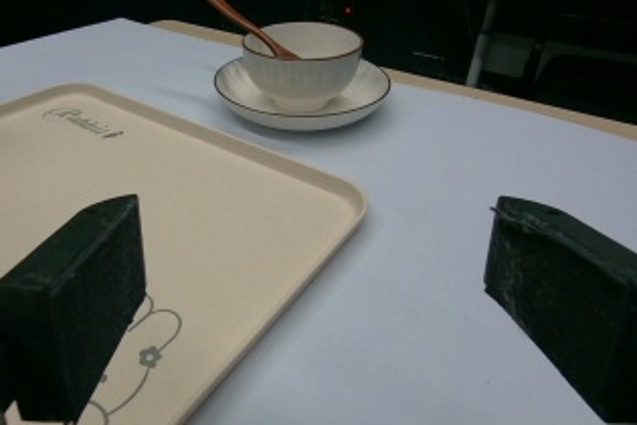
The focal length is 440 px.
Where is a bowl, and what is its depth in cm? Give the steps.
Pixel: (302, 81)
Edge pixels: (245, 67), (356, 67)
Size in the image = 356 - 245 = 111 px
True size ≈ 10.2 cm
Depth = focal length * true size / size in the image = 440 * 10.2 / 111 = 40.4 cm
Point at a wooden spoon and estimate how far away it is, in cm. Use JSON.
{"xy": [271, 43], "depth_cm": 43.3}
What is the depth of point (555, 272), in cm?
7.9
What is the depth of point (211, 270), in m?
0.272
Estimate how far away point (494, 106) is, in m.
0.472
